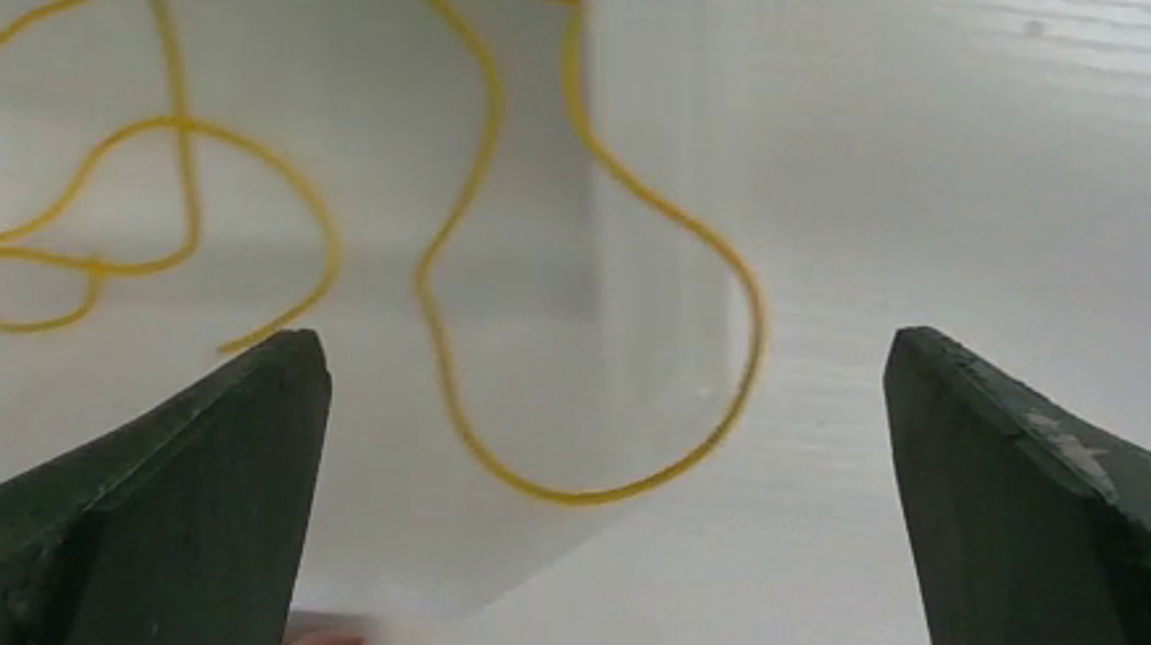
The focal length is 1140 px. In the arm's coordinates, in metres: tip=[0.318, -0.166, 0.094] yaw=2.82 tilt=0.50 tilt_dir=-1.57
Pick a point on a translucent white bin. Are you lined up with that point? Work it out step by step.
Translucent white bin: at (643, 43)
Where the gripper would land: (677, 138)
Offset right in the image ≈ -0.006 m
Offset up in the image ≈ 0.019 m
Image right, in the arm's axes = (cos(yaw), sin(yaw)) = (cos(2.82), sin(2.82)) = (-0.949, 0.316)
Image up, in the arm's axes = (-sin(yaw), cos(yaw)) = (-0.316, -0.949)
Move = offset right * image right + offset up * image up = -0.006 * (-0.949, 0.316) + 0.019 * (-0.316, -0.949) = (0.000, -0.020) m
New position = tip + move = (0.318, -0.166) + (0.000, -0.020) = (0.318, -0.186) m
Distance to move = sqrt(0.000^2 + (-0.020)^2) = 0.02000 m
Lined up (within 0.02 m)? 0.02000 >= 0.02, so no
